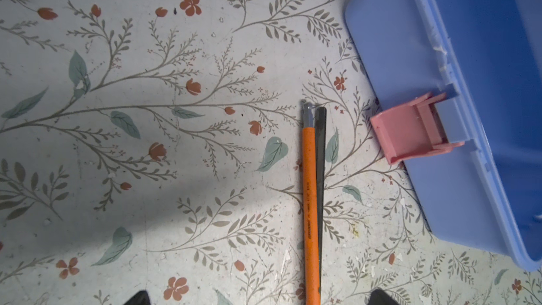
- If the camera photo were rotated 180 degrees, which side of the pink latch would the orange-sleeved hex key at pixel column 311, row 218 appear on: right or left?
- Right.
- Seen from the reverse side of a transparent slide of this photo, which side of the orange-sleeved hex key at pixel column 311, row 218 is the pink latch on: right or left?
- Left.
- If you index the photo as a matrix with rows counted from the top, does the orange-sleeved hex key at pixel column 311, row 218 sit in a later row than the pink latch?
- Yes.
